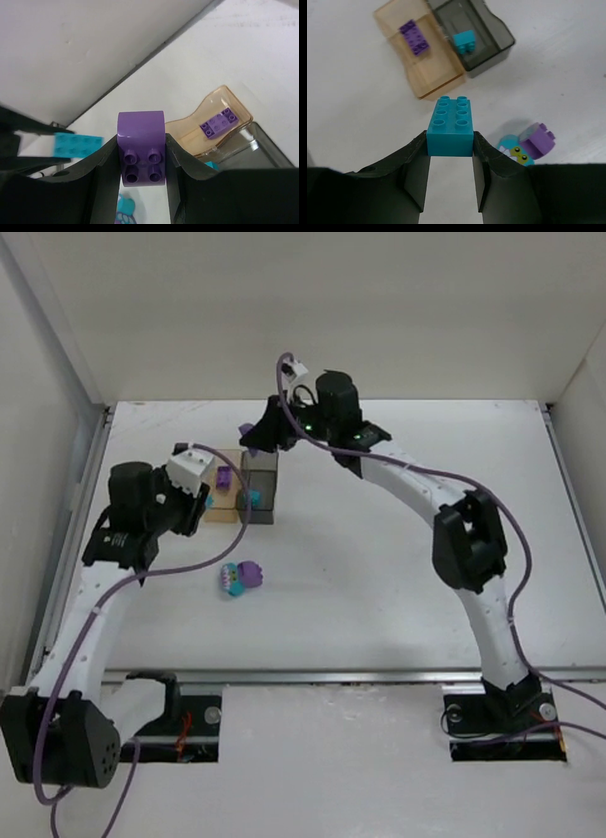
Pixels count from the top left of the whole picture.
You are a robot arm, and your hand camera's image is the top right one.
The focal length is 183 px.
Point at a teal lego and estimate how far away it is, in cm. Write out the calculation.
Location: (450, 122)
Edge pixels: (429, 125), (472, 126)
Size in pixels = √((472 − 429)² + (126 − 125)²) = 43 px
True size ≈ 3.1 cm
Depth = focal length × true size ÷ size in pixels = 183 × 3.1 ÷ 43 = 13.2 cm
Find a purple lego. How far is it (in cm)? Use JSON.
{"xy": [536, 141], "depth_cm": 24.5}
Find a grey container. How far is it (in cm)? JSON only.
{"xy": [498, 39], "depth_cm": 31.5}
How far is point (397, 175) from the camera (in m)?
0.070
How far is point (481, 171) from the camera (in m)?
0.088
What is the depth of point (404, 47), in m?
0.337
